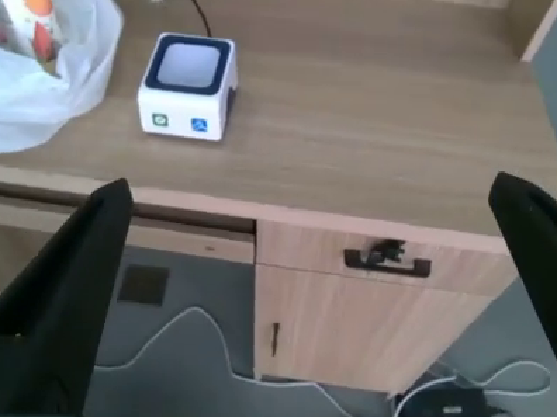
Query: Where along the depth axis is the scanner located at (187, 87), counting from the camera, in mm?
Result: 510
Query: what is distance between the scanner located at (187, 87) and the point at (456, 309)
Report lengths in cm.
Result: 48.8
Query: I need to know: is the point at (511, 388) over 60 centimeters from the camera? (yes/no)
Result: yes
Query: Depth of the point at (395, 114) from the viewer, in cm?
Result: 59.4
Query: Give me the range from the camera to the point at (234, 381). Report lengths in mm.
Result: 1004
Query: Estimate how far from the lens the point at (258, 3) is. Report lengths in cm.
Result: 71.9
